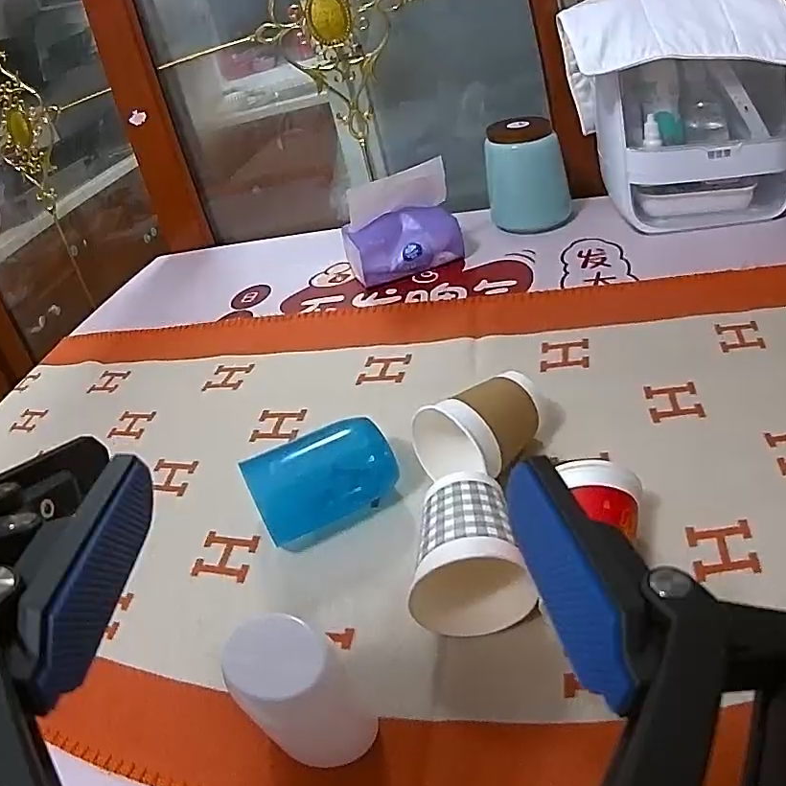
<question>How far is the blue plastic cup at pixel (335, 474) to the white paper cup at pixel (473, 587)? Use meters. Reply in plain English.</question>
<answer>0.13 metres or so.</answer>
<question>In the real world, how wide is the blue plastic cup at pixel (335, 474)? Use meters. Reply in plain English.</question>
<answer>Around 0.10 metres across.</answer>
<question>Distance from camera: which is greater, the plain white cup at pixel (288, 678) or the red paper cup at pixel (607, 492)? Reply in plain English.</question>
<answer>Farther: the red paper cup</answer>
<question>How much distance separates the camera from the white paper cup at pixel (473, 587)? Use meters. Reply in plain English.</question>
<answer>It's about 0.29 metres away.</answer>
